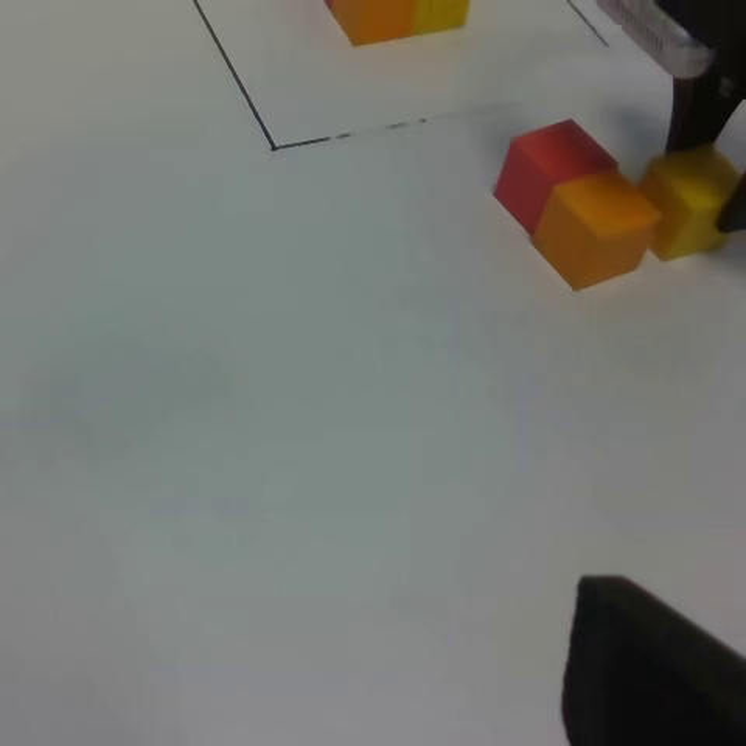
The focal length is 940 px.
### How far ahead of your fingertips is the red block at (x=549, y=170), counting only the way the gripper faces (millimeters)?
374 millimetres

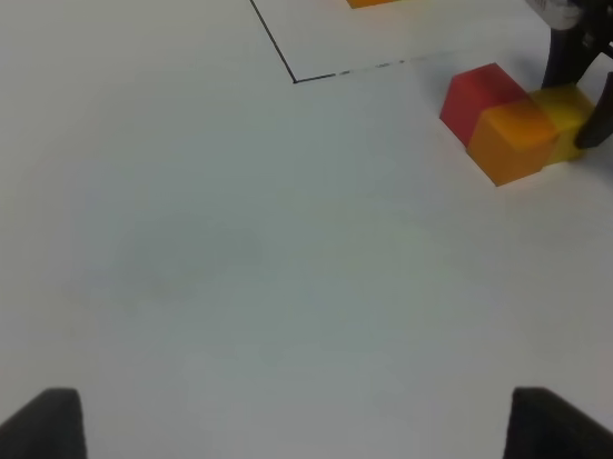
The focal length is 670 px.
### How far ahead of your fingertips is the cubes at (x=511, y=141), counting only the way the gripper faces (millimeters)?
334 millimetres

